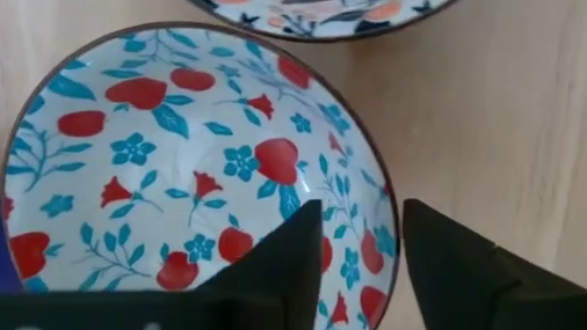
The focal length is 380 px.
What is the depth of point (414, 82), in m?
0.151
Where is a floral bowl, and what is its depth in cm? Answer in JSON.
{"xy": [185, 133], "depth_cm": 14.9}
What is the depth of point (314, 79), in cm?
10.0
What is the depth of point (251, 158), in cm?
15.6
